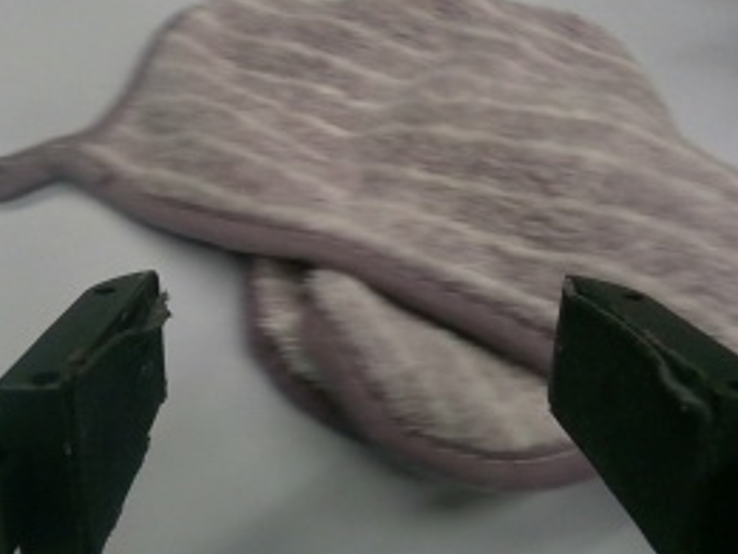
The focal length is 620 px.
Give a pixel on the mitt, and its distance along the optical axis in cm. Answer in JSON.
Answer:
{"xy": [489, 180], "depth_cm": 17.1}

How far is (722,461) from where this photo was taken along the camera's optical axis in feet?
0.234

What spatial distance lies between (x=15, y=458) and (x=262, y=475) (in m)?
0.079

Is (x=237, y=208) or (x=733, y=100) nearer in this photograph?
(x=237, y=208)

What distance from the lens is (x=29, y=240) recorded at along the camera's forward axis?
16.4cm

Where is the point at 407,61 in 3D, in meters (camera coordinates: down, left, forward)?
(-0.071, -0.012, 0.206)

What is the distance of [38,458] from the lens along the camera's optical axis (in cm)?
6.4

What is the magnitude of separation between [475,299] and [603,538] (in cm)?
6.0

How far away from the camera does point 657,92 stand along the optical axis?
0.844 feet

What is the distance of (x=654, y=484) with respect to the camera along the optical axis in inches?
3.10

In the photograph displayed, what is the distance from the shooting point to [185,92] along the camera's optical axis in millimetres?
189

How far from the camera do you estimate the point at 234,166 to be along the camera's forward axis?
168 mm

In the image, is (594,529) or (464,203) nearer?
(594,529)

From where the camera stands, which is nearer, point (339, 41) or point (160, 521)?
point (160, 521)

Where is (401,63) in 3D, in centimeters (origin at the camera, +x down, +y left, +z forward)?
(-7.0, -1.0, 20.5)

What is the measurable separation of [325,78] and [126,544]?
5.82 inches

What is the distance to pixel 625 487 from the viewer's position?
8.4 centimetres

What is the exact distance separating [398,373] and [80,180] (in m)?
0.111
